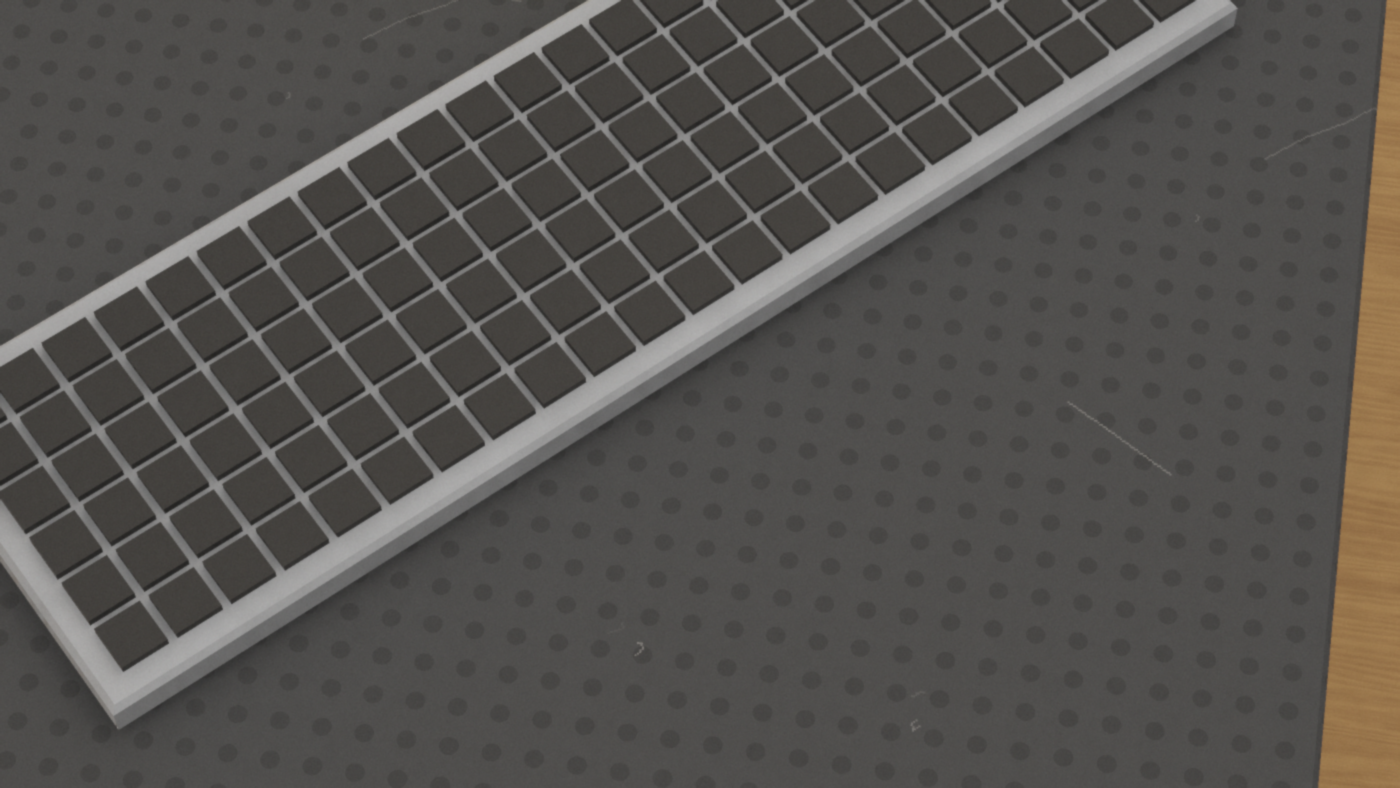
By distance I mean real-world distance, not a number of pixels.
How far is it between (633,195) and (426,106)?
0.253 feet

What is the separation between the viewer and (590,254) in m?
1.112

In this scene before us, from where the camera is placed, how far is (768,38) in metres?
1.149

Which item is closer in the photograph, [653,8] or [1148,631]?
[1148,631]

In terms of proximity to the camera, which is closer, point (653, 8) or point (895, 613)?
point (895, 613)

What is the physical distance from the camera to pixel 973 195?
1.138 metres

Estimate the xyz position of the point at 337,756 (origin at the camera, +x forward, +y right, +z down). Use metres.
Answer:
(1.042, -0.108, 0.108)

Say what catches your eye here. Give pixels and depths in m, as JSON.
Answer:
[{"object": "keyboard", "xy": [496, 292], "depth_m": 1.102}]

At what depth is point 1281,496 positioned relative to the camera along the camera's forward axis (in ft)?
3.551

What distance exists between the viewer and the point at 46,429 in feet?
3.539

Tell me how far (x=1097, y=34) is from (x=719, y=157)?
13.4 centimetres

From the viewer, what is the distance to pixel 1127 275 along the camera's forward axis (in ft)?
3.683

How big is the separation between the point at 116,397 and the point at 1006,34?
0.312m

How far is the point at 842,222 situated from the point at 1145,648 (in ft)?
0.557

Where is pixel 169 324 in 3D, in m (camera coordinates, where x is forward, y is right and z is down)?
(1.100, -0.167, -0.022)

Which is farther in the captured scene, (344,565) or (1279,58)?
(1279,58)

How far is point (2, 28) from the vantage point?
46.25 inches

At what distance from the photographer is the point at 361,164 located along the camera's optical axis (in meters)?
1.126
